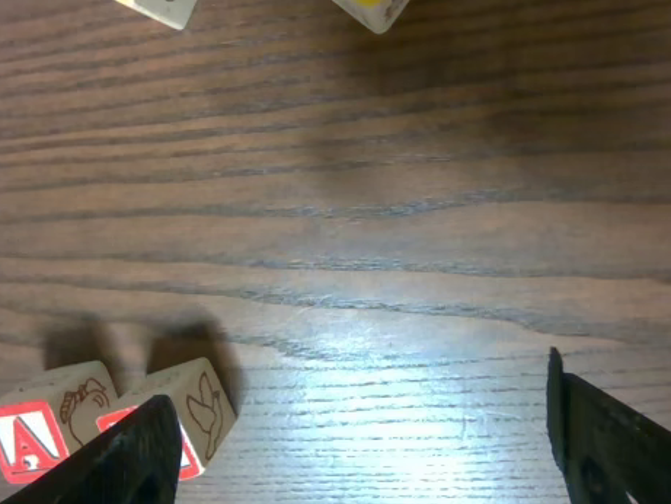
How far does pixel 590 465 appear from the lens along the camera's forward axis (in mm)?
80

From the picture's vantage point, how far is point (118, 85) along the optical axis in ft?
0.539

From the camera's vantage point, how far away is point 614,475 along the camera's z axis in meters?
0.071

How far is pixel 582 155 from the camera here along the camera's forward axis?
143 mm

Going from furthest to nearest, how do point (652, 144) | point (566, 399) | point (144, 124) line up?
point (144, 124) → point (652, 144) → point (566, 399)

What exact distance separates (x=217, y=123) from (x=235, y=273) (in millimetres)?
52

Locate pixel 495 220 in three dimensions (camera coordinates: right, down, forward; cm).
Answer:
(5.2, -1.0, 15.1)

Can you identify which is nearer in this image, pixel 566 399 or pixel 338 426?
pixel 566 399

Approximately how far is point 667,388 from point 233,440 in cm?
15.8

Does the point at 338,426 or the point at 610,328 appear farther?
the point at 338,426

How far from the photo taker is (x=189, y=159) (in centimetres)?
16.5

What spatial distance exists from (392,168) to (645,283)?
0.293 feet

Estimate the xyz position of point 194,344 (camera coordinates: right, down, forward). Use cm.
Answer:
(-5.3, 3.5, 18.1)

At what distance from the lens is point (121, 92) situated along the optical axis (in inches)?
6.48

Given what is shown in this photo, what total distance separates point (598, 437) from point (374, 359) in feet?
0.324

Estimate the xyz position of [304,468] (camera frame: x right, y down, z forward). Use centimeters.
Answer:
(-1.2, 8.5, 18.4)

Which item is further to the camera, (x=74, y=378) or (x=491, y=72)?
(x=74, y=378)

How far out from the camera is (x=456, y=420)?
6.65 inches

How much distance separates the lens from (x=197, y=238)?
171 mm

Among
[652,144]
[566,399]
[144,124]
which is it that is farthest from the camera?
[144,124]

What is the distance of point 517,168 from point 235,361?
121 millimetres

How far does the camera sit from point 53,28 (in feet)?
0.538

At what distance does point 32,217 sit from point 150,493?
0.456 feet
